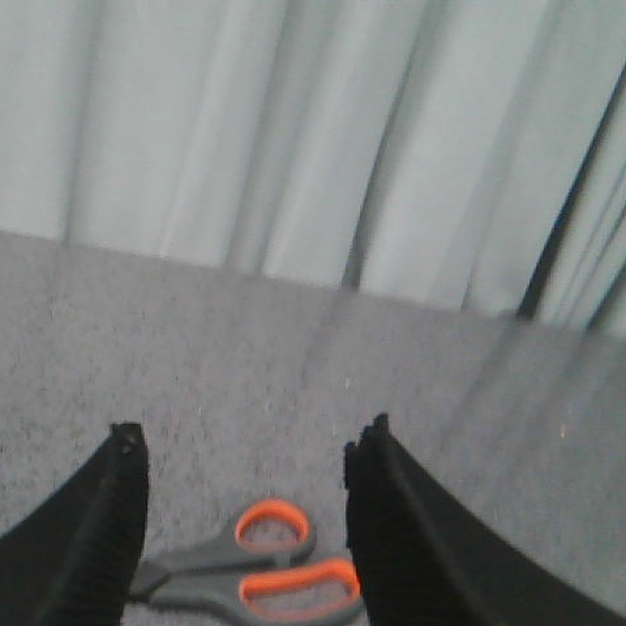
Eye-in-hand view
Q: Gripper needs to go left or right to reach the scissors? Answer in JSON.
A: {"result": "left"}
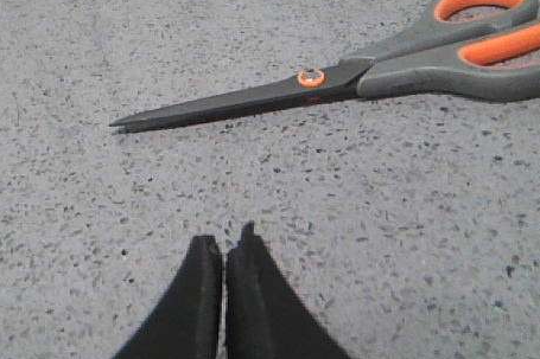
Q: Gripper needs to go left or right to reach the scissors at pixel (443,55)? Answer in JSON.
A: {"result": "right"}
